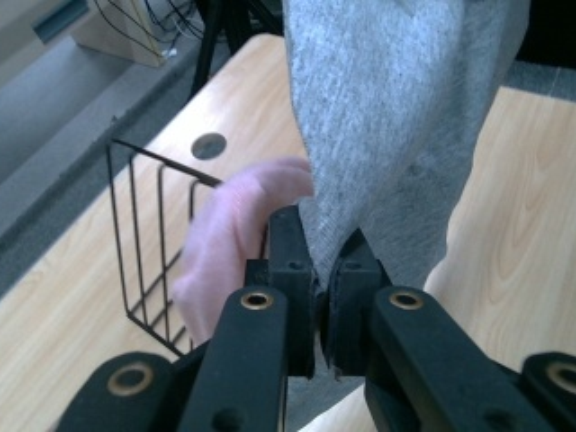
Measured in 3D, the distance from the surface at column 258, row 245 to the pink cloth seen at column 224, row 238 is 23 mm.
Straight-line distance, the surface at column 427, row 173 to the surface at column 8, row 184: 1639 mm.
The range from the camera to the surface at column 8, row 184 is 1374 mm.
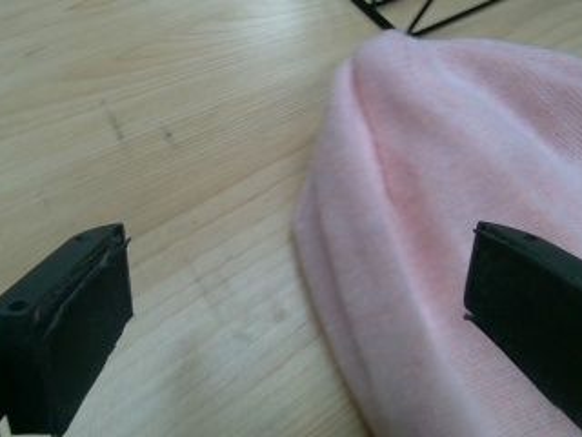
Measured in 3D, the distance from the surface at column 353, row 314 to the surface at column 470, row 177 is 91 mm.
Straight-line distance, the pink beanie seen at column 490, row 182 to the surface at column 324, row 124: 83 mm.
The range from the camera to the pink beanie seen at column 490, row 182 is 196 mm.
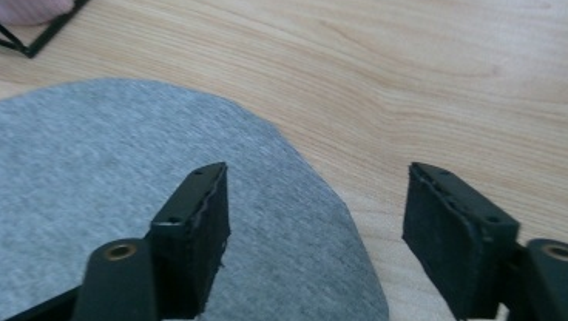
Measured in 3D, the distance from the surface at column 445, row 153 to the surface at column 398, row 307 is 72 mm.
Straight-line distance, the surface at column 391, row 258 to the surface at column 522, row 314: 69 mm.
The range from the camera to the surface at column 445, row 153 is 151 mm.
